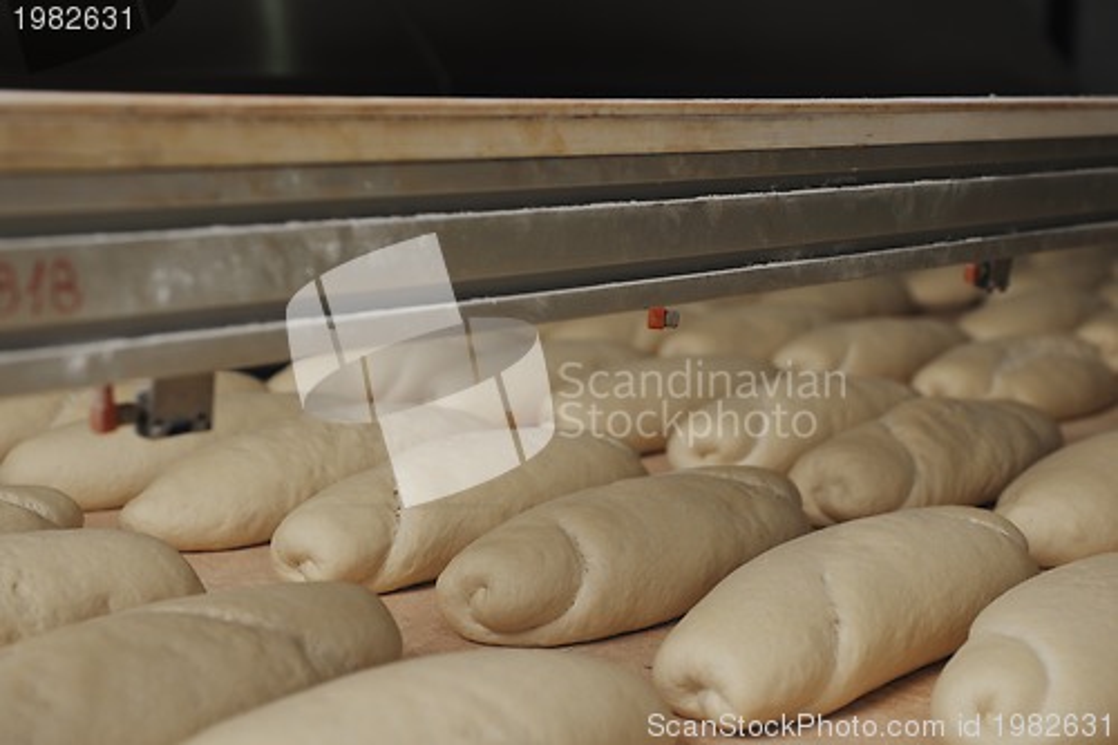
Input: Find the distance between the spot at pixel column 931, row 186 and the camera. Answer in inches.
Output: 44.3 in
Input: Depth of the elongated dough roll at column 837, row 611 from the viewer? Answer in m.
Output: 1.132 m
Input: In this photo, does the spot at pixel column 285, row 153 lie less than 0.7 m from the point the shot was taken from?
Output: Nope
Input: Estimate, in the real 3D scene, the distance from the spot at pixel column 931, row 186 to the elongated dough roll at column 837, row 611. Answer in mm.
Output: 254 mm
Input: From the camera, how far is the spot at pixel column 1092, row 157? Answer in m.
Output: 1.233 m
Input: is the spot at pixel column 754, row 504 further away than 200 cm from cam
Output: Nope
